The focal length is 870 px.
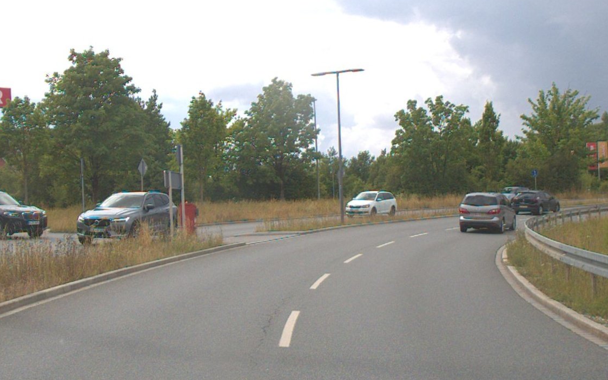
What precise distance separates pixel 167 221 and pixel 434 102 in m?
54.2

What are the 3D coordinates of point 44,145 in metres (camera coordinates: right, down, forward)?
(-16.54, -2.71, 55.04)

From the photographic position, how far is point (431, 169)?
75.5m

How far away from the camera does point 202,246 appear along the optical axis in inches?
905

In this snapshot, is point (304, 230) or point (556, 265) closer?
point (556, 265)

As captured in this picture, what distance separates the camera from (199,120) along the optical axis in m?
60.9

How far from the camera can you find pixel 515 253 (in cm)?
2197

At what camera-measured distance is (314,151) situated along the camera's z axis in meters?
71.5

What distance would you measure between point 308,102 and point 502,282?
53784 mm

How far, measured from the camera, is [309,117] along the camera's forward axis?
231 ft

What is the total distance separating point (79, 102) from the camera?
60.6 metres

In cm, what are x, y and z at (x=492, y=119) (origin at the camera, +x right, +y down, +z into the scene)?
(1508, -543, 7084)

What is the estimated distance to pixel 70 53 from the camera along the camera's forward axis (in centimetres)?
6283

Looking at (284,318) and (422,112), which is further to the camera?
(422,112)

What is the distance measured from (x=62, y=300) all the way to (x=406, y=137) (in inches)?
2472

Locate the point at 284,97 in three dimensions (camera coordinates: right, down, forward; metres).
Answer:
(-1.53, -6.97, 69.08)

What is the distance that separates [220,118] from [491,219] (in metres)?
29.5

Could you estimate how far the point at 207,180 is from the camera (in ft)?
242

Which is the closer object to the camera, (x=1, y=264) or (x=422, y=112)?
(x=1, y=264)

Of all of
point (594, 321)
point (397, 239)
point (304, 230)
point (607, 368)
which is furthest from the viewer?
point (304, 230)

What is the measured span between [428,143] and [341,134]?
112ft

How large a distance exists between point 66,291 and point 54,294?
610 mm

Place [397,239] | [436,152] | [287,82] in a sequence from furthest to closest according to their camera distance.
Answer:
[436,152]
[287,82]
[397,239]
